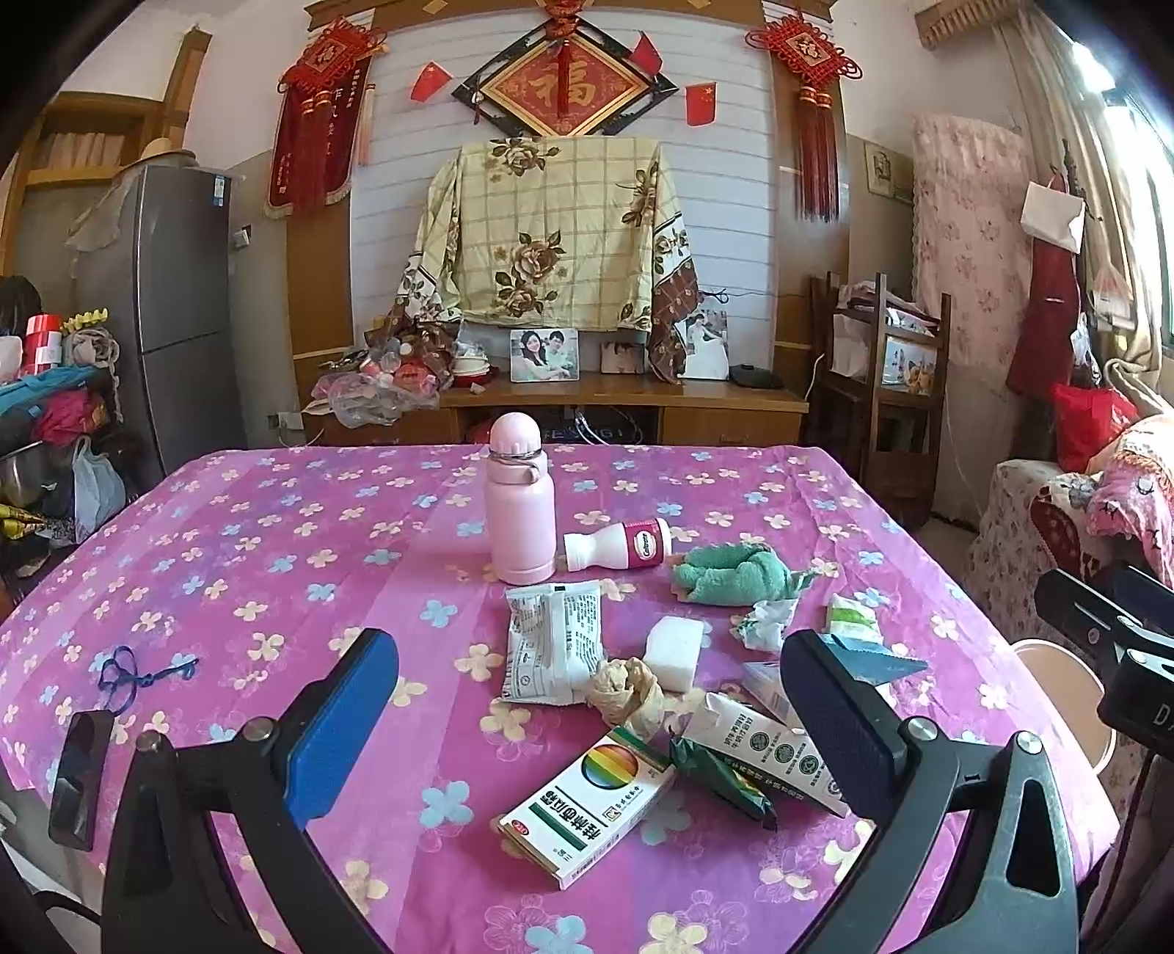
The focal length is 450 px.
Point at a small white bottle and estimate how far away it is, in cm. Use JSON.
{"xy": [621, 543], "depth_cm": 45.2}
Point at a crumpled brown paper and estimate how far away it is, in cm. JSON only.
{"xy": [628, 690], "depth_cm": 27.6}
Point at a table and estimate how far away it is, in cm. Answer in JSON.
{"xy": [243, 543], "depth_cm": 50.0}
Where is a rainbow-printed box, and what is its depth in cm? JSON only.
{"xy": [587, 807], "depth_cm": 21.1}
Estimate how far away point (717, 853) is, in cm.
19.8
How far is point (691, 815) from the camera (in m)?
0.225
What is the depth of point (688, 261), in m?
1.410
